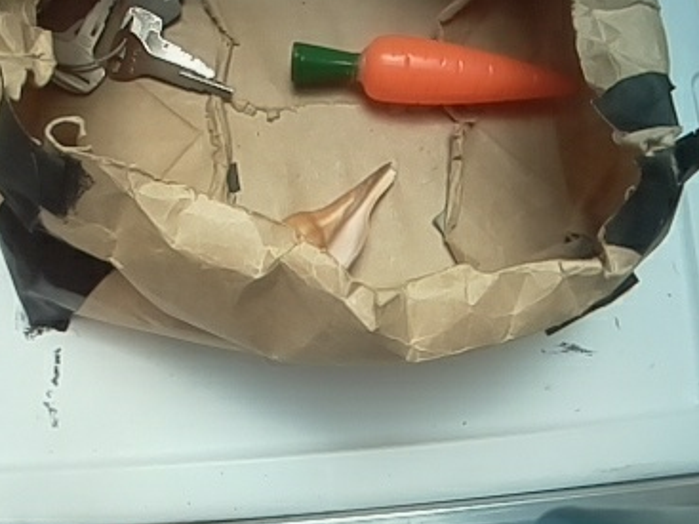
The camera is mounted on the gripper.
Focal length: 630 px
Looking at this photo, what's the depth of the carrot located at (459, 69)? Use a full sentence. Answer 'unknown' if you can't see it. The carrot located at (459, 69) is at a depth of 300mm.
What distance separates the surface at (387, 67) from the camera? Use a full sentence. From the viewpoint of this photo, the surface at (387, 67) is 296mm away.
